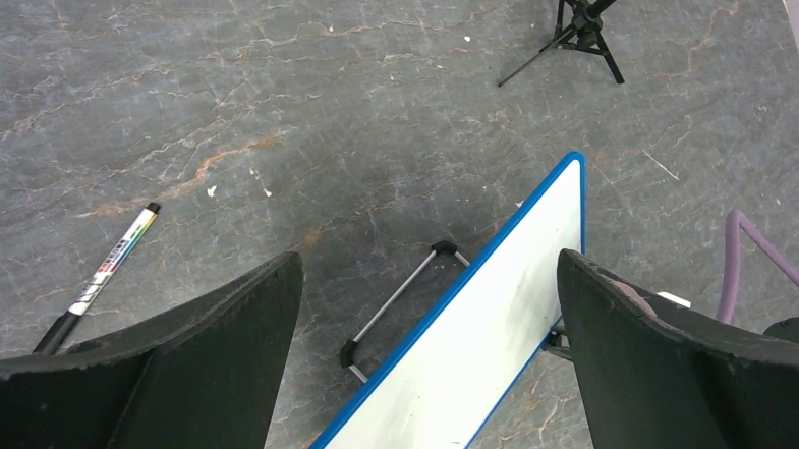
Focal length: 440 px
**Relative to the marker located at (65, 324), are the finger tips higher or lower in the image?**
higher

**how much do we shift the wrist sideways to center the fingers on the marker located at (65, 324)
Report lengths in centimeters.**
left 28 cm

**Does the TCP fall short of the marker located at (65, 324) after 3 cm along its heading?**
yes

